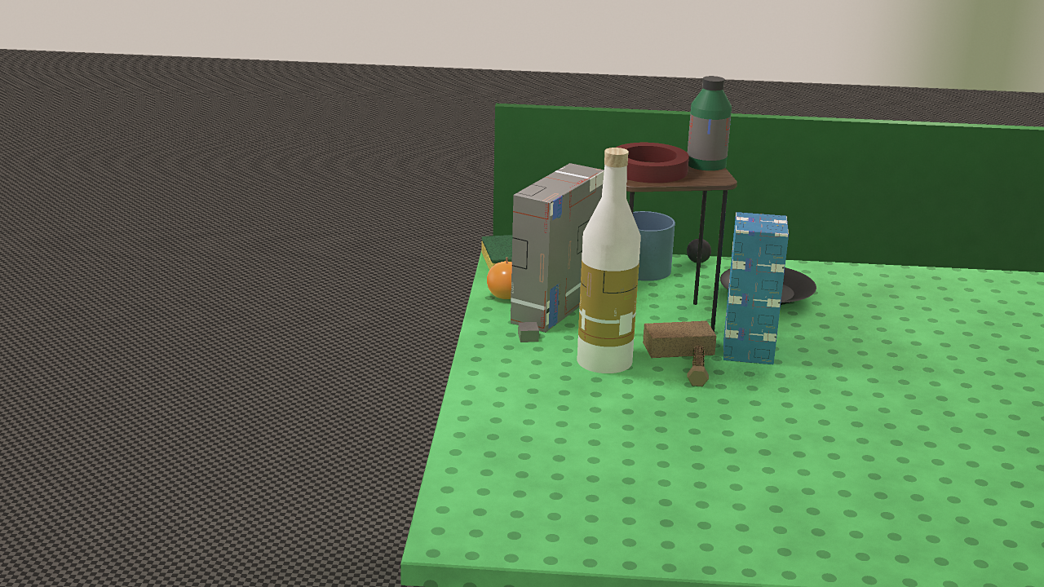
Depth of the box at (755,288) from the viewer? A rough figure will do. Write numbers in words.
one hundred seventy-six centimetres
please estimate depth for the block at (528,332)
A rough figure will do. Write numbers in words.
one hundred eighty-four centimetres
Guess how far point (749,300) is from the lens. A rough figure will do. Write numbers in words.
one hundred seventy-seven centimetres
What distance is point (758,288) from the camera at? A rough figure will do. Write numbers in words.
one hundred seventy-six centimetres
please estimate depth for point (647,261)
A rough figure will do. Write numbers in words.
two hundred five centimetres
